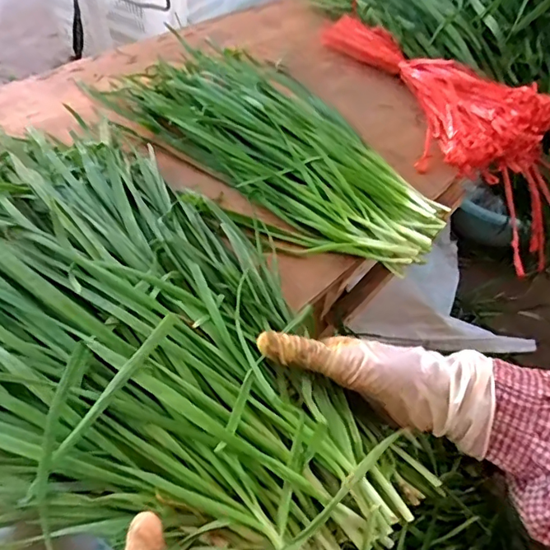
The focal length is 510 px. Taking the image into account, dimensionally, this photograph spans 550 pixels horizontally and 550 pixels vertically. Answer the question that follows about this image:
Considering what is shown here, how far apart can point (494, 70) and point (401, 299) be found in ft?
1.000

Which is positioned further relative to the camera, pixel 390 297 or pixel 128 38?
pixel 128 38

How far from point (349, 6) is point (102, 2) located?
0.718m

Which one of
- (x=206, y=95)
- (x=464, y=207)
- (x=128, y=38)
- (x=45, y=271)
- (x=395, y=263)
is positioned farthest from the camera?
(x=128, y=38)

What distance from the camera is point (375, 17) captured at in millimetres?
688

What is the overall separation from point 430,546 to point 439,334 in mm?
280

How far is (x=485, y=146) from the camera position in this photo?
546 millimetres

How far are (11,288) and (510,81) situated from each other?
0.562 m

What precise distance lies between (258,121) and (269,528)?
39.5cm

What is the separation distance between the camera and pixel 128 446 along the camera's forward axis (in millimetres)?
291

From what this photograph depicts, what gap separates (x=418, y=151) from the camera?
22.73 inches

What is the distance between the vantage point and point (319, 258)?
0.472 metres

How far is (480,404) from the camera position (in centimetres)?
29.2

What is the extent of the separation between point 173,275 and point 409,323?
0.434m

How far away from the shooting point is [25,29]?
151.5cm

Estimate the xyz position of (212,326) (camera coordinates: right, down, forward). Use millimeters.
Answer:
(-41, 34, 338)

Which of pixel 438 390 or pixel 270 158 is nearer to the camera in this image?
pixel 438 390

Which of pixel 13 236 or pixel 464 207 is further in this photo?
pixel 464 207

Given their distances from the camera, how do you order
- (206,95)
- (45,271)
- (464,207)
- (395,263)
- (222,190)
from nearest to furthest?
(45,271) → (395,263) → (222,190) → (206,95) → (464,207)

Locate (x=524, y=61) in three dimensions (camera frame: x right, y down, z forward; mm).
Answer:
(281, -241, 578)

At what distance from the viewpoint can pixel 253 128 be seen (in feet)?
1.742

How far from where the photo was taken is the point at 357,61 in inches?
26.56

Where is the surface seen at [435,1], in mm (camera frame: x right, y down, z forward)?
(198, -338, 635)
